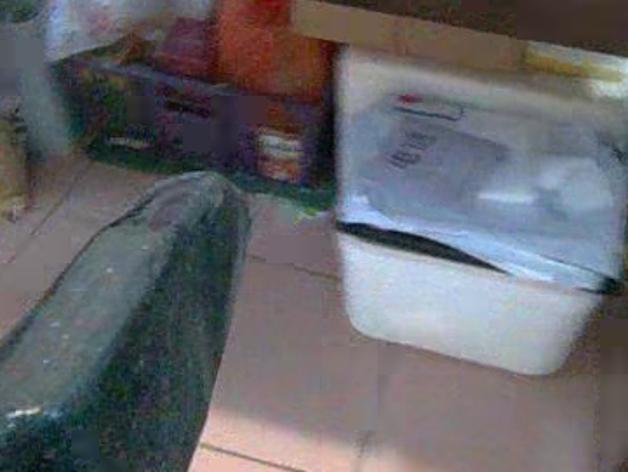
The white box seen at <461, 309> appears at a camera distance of 849 mm.
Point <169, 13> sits 1132 mm from the camera.
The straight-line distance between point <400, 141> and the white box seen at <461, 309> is 214 mm.
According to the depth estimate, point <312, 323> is 994 mm from the camera.
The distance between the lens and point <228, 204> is 97 mm.
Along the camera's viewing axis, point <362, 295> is 899 mm out.
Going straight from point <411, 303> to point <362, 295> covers 63 mm.
